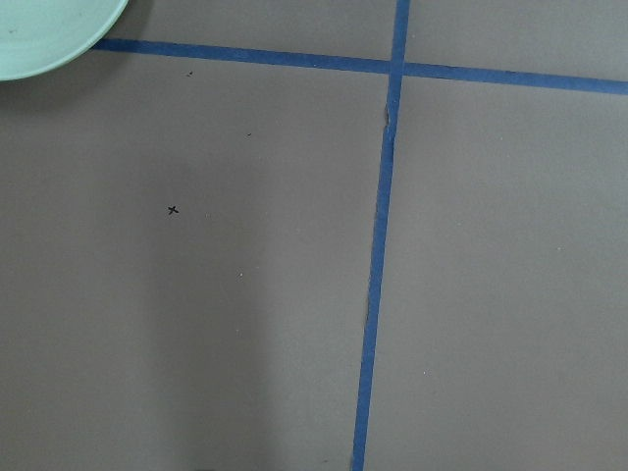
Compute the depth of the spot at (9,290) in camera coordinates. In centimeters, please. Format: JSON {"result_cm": 37}
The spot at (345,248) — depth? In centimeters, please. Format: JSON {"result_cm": 37}
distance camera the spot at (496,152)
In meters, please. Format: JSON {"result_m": 0.36}
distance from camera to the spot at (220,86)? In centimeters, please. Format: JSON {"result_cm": 36}
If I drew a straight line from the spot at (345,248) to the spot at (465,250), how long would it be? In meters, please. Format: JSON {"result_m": 0.10}
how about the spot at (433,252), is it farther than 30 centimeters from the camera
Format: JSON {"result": true}
